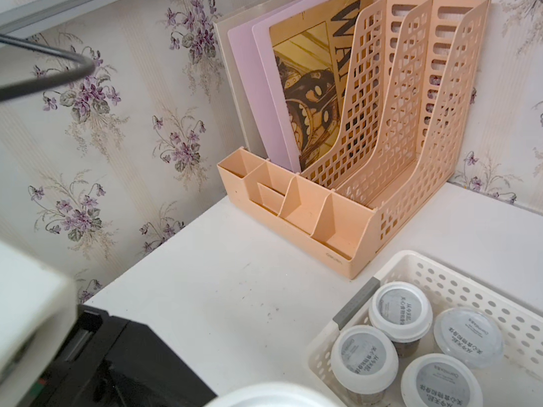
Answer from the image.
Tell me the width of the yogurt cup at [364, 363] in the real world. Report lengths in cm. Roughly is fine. ~7 centimeters
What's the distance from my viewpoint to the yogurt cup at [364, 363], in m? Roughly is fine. ~0.37 meters
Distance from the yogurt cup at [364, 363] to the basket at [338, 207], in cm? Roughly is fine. ~25 centimeters
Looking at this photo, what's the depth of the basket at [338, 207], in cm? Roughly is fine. ~55 centimeters
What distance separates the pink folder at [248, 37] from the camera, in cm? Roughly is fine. ~51 centimeters
